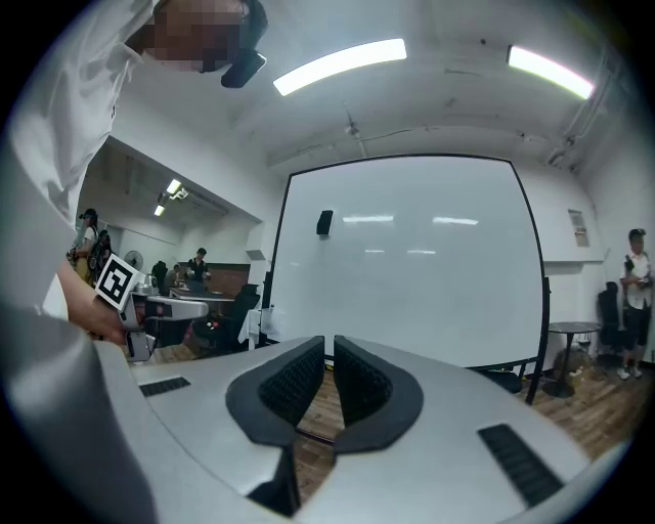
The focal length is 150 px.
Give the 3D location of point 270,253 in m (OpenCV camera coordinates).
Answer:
(-1.031, -0.125, 2.633)

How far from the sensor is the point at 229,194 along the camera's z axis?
6.595 feet

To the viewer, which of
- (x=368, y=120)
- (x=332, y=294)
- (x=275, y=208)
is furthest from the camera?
(x=275, y=208)

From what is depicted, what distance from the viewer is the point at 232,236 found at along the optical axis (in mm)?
3269

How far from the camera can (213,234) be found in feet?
12.30

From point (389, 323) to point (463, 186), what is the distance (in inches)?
25.62

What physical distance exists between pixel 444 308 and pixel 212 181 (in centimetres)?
272.4

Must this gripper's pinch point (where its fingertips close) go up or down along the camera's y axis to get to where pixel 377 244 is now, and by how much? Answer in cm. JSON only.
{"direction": "up", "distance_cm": 11.9}

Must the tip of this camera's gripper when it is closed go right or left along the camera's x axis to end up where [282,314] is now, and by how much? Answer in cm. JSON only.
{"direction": "left", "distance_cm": 21.1}

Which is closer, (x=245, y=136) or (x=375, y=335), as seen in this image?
(x=375, y=335)

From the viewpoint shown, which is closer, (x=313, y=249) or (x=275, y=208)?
(x=313, y=249)

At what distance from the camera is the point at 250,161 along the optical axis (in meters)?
2.19

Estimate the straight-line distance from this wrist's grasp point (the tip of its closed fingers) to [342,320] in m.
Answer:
0.52

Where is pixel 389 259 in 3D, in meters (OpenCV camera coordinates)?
(0.232, -0.004, 0.576)

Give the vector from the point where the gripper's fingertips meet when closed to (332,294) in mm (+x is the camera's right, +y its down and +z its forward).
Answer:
(18, 85, 516)

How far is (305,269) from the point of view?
692mm

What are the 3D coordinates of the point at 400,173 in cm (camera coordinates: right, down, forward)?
(33.1, -40.4, 63.0)

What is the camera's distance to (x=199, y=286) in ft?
8.39

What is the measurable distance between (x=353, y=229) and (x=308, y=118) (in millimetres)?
2228

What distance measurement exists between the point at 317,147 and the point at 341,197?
2.00 metres

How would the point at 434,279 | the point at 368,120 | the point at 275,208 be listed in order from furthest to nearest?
the point at 275,208
the point at 368,120
the point at 434,279

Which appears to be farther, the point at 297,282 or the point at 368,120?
the point at 368,120

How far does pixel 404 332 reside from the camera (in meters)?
0.50

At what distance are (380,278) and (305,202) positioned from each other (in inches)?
21.01

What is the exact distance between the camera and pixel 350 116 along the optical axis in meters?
1.49

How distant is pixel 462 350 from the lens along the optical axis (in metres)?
0.40

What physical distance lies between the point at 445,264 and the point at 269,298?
2.449 feet
